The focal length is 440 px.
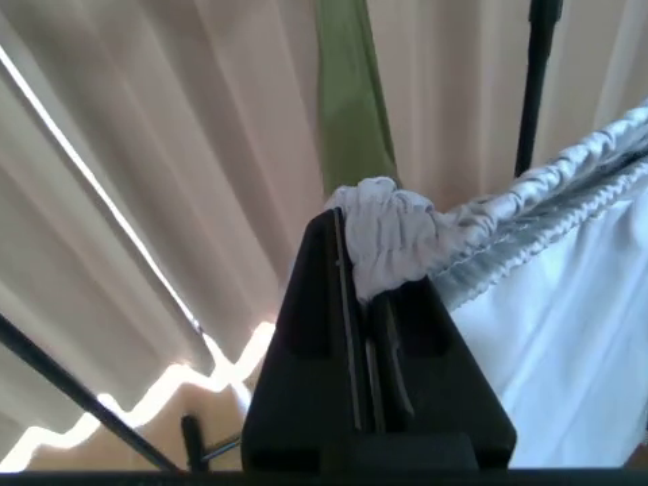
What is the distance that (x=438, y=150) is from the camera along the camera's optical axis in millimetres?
912

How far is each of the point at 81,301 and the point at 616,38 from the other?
1.17m

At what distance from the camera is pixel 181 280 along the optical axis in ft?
2.85

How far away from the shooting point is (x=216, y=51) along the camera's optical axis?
626mm

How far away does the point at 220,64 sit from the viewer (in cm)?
64.0

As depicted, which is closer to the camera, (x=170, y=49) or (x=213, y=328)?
(x=170, y=49)

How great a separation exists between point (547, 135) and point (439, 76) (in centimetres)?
36.8

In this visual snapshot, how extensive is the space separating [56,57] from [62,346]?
22.17 inches

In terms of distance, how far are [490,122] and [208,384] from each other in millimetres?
884

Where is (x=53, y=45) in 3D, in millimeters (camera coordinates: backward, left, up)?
(-543, 340, 249)

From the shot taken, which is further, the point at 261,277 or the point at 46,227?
the point at 261,277

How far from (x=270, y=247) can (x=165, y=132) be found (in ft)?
1.08

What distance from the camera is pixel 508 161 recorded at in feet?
3.30

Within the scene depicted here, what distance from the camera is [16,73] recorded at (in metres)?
0.55

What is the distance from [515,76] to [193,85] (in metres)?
0.61

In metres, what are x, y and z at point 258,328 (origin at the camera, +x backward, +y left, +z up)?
(-1.059, 0.158, -0.207)

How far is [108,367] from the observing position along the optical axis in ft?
3.11

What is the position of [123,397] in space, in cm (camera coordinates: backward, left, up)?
(-102.9, 47.5, -36.7)

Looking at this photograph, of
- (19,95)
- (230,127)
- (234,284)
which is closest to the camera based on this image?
(19,95)

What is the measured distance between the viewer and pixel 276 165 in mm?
787

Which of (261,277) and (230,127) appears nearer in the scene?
(230,127)

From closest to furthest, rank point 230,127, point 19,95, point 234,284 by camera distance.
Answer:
point 19,95 < point 230,127 < point 234,284

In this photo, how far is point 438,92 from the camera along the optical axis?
81.6 centimetres
